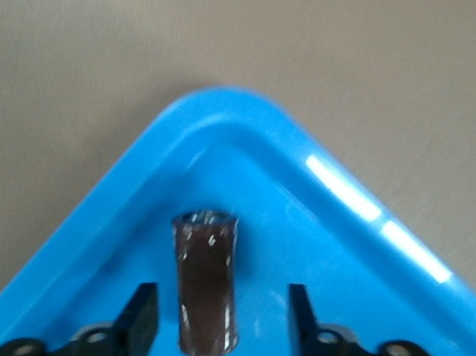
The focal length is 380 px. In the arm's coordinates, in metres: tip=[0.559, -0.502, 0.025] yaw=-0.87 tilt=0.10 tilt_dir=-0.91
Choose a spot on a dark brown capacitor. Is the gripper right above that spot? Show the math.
Dark brown capacitor: at (205, 283)
Going straight down, the gripper lands at: (221, 315)
Offset right in the image ≈ -0.006 m
Offset up in the image ≈ 0.019 m
Image right, in the arm's axes = (cos(yaw), sin(yaw)) = (cos(-0.87), sin(-0.87)) = (0.645, -0.764)
Image up, in the arm's axes = (-sin(yaw), cos(yaw)) = (0.764, 0.645)
Move = offset right * image right + offset up * image up = -0.006 * (0.645, -0.764) + 0.019 * (0.764, 0.645) = (0.011, 0.017) m
New position = tip + move = (0.559, -0.502) + (0.011, 0.017) = (0.570, -0.485) m
Distance to move = sqrt(0.011^2 + 0.017^2) = 0.02025 m
Lined up (within 0.02 m)? 0.02025 >= 0.02, so no
